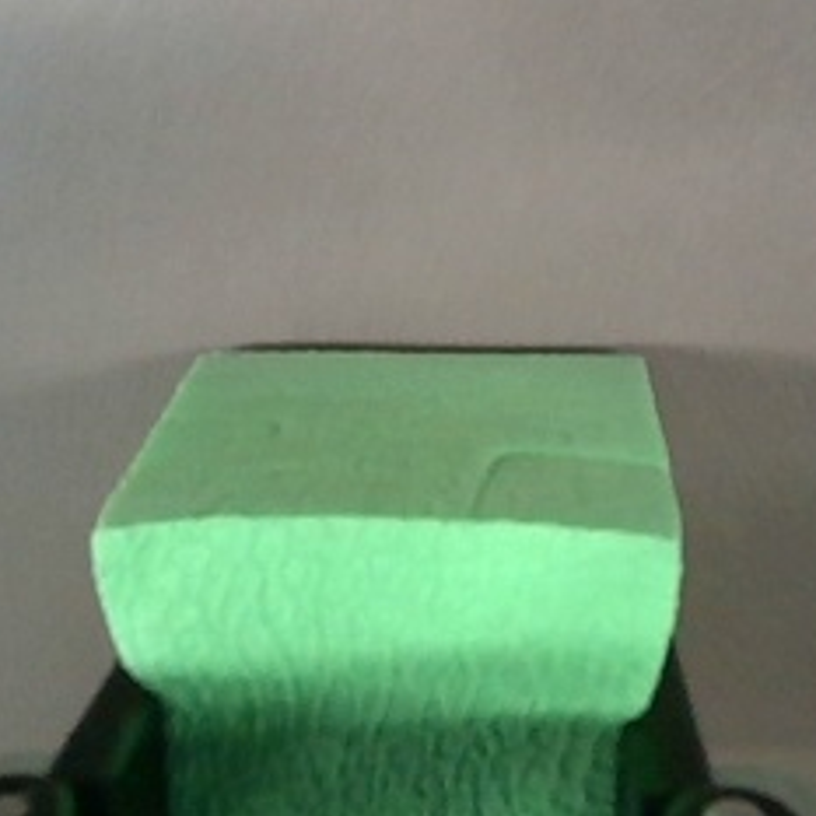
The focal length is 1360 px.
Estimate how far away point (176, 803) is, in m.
0.144
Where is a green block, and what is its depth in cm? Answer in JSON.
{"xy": [386, 572], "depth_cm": 13.7}
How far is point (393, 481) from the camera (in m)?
0.142
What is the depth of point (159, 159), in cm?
19.1
